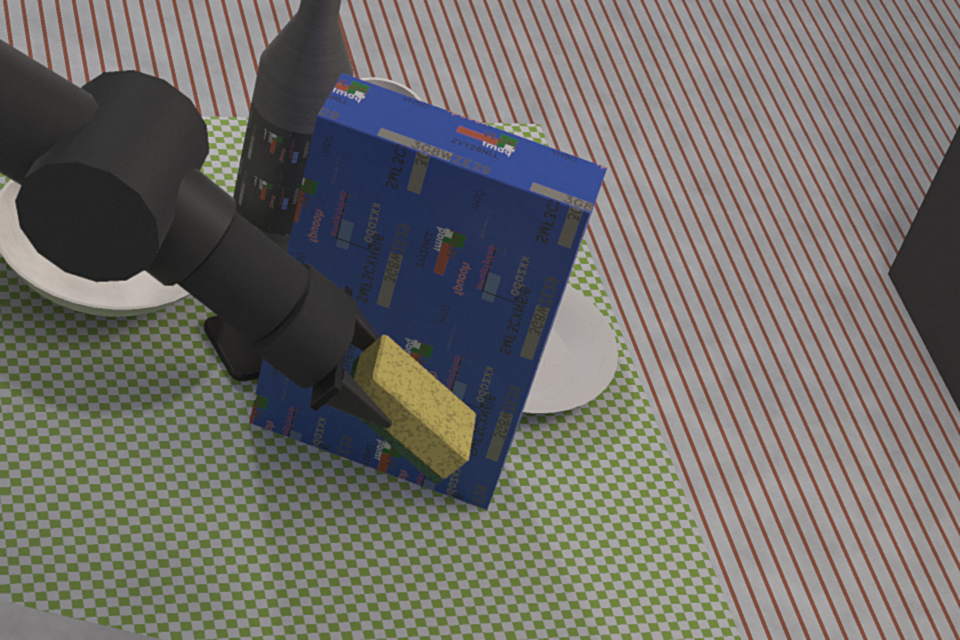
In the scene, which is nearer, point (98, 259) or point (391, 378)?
point (98, 259)

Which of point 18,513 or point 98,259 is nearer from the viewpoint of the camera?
point 98,259

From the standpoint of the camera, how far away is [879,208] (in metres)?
3.265

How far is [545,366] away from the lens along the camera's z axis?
70.88 inches

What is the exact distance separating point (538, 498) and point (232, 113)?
4.940 feet

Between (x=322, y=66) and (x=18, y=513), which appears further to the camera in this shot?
(x=322, y=66)

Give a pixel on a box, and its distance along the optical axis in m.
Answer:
(434,265), 1.531 m

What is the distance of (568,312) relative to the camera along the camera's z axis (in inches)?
72.52

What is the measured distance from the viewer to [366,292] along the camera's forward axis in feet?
5.134

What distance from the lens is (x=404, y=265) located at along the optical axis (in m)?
1.539

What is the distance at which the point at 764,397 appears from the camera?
2.903 metres

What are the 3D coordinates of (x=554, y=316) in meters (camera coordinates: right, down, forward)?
(0.053, -0.003, 1.543)

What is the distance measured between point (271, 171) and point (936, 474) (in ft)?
4.612

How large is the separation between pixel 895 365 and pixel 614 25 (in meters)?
0.786

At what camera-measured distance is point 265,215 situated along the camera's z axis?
177.6 centimetres

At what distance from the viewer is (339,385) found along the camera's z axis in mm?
1381

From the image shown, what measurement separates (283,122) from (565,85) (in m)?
1.639

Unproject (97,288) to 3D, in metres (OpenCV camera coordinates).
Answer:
(-0.310, -0.026, 1.748)
